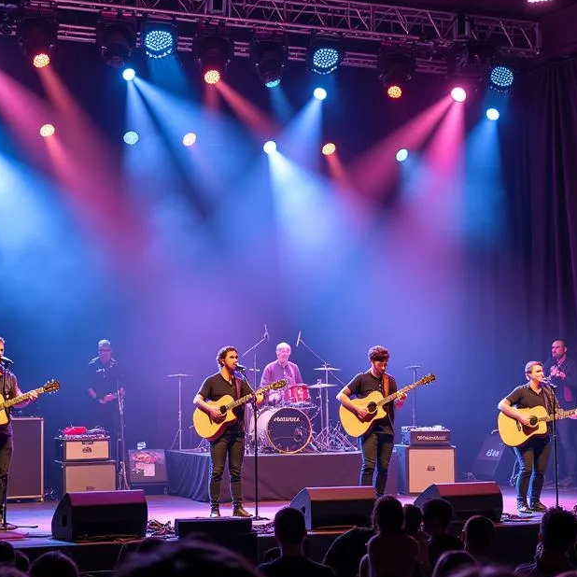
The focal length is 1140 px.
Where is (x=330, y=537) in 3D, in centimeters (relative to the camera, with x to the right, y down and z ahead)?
(37, 216, 996)

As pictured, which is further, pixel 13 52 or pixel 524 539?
pixel 13 52

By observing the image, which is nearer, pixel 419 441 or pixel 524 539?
pixel 524 539

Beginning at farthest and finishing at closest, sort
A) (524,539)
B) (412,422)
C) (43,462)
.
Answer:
(412,422), (43,462), (524,539)

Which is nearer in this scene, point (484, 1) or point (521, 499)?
point (521, 499)

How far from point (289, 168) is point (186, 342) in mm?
3181

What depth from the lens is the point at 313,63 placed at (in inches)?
623

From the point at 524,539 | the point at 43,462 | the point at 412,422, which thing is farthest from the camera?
the point at 412,422

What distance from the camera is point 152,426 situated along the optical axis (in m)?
16.9

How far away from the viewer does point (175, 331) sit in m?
17.2

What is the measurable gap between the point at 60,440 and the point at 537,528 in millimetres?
6429

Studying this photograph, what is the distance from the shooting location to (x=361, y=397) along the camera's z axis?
12662mm

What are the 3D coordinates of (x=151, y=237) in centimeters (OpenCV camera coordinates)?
(-205, -76, 1702)

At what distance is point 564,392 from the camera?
16055 mm

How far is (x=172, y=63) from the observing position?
55.5 feet

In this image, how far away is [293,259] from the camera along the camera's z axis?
59.1 ft

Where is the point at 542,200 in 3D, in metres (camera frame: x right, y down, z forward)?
(3.98, -1.38, 17.97)

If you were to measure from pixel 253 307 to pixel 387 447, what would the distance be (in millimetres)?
5439

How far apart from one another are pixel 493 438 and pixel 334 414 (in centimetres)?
241

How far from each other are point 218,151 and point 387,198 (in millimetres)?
2908

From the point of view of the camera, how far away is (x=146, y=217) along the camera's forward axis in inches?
667

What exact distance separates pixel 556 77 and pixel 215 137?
5294 millimetres

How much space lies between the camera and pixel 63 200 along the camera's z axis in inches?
643
